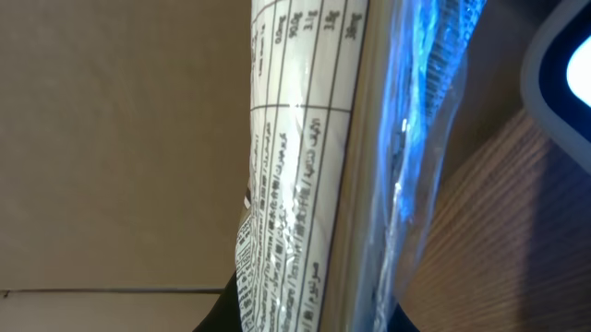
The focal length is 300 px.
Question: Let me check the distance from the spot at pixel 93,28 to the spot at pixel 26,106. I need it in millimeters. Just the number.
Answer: 86

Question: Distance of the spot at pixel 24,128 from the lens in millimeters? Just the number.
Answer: 205

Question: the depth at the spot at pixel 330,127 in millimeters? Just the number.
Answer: 56

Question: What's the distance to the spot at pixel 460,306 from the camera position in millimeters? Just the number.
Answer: 236

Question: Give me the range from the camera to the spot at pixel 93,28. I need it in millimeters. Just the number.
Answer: 148

